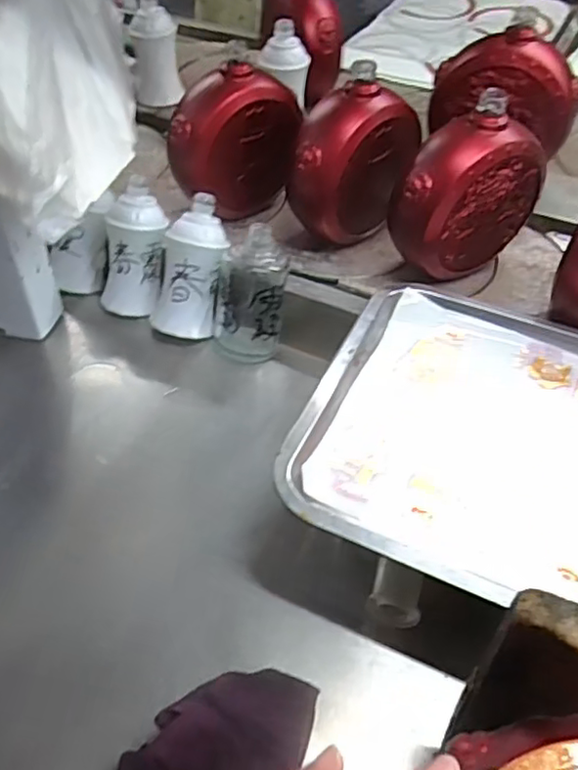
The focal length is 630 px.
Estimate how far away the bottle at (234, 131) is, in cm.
60.6
